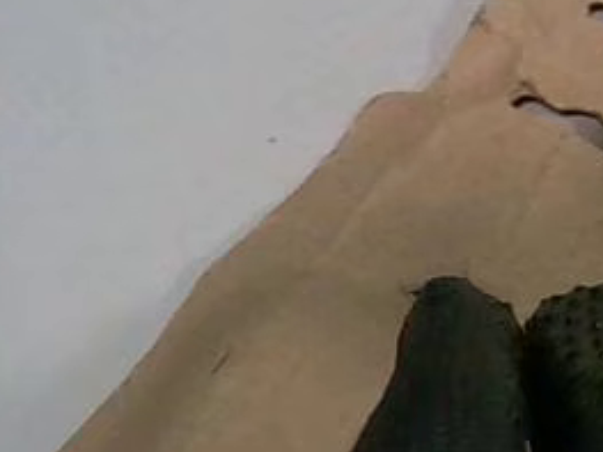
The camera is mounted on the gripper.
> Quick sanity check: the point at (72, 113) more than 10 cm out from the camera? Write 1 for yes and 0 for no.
1
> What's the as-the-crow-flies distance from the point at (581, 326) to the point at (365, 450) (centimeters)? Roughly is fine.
That's roughly 3 cm.
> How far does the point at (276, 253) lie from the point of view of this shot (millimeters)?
About 141 mm.
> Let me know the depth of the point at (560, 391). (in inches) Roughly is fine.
I'd estimate 3 in.
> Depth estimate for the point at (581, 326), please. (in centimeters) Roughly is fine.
Close to 9 cm.
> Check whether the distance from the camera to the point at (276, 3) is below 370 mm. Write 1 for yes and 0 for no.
1
